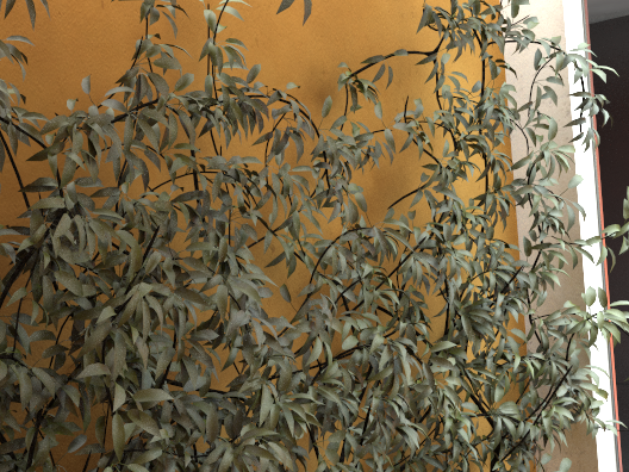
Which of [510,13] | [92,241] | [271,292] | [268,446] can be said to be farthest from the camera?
[510,13]

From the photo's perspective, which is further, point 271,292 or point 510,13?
point 510,13

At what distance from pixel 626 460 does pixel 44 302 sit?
5794 millimetres

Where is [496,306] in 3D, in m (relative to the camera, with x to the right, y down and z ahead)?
(0.53, 0.21, 3.12)

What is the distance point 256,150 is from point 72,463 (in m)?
0.99

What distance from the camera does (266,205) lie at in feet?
9.61

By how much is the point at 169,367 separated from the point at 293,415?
286 millimetres

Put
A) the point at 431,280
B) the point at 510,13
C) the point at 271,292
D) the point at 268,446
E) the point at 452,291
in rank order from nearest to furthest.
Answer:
the point at 268,446 < the point at 271,292 < the point at 452,291 < the point at 431,280 < the point at 510,13

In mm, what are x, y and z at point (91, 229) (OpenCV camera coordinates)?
(-458, -13, 2157)

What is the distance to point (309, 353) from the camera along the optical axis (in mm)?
2491

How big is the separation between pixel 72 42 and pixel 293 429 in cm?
106

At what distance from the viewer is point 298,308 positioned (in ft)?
9.81

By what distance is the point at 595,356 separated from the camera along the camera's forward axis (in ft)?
11.8

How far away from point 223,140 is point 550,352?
125 cm

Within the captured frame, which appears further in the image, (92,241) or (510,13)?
(510,13)

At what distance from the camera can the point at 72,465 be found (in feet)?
8.04

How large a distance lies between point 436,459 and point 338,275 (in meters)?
0.76

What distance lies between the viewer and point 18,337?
209 centimetres

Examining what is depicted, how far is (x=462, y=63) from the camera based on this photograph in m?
3.59

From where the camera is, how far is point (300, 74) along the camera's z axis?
120 inches

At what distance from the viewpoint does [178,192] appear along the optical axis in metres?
2.72

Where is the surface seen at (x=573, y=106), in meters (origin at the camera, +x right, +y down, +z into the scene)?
(0.87, -0.43, 3.59)
